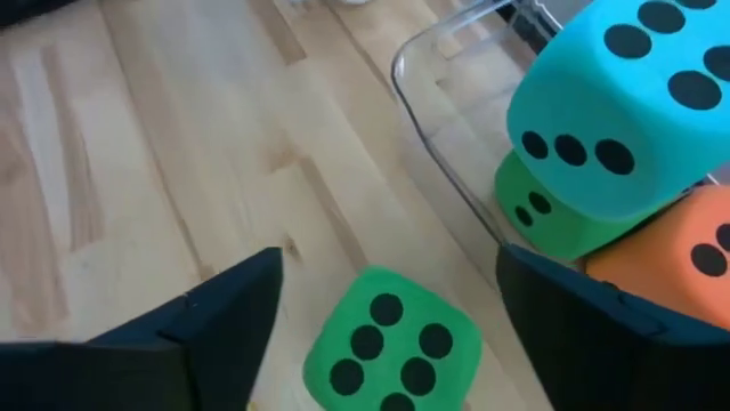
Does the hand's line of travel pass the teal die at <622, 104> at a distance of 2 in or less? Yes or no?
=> no
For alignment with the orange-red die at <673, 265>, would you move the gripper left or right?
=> right
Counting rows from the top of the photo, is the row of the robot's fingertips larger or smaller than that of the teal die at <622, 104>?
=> larger
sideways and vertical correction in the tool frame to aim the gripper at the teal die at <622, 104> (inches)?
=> 3.3 to the right / 1.7 up
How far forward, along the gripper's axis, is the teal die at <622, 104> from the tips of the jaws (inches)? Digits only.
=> 1.7
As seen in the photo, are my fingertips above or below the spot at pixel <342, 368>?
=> above
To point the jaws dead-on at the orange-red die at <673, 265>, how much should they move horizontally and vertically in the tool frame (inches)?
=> 6.0 to the right / 1.6 down
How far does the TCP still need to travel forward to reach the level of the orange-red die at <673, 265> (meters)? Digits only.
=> 0.074
